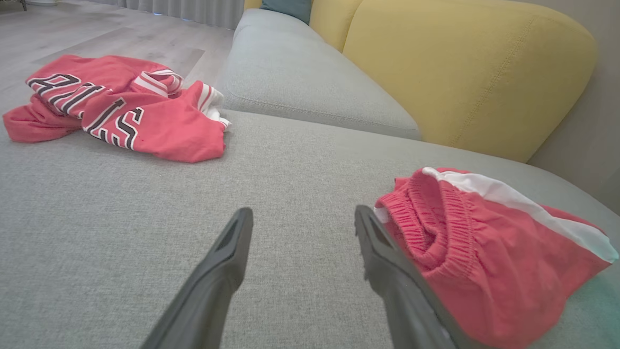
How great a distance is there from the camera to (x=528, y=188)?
433 millimetres

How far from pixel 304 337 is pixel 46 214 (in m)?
0.213

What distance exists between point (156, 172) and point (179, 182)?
0.088 feet

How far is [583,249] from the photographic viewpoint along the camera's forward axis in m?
0.246

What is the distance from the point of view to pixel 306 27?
203.0 centimetres

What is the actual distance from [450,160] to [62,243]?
1.653 ft

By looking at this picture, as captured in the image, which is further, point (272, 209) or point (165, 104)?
point (165, 104)

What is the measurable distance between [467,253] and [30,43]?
2.330 m

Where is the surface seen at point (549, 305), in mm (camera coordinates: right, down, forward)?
(190, 103, 193)

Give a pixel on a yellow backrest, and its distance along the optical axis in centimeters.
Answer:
[466, 64], 67.6 centimeters

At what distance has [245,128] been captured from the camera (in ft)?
1.208

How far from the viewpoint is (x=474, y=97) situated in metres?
0.649

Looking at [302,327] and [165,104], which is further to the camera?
[165,104]

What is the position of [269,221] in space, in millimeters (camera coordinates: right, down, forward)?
(-36, 42, 227)

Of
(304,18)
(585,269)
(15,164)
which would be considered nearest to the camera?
(15,164)

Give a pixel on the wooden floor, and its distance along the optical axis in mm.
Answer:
(95, 32), 1909 mm

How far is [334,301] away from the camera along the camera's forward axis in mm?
184

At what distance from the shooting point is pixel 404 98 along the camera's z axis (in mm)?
898

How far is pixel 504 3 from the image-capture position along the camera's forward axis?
65.5cm
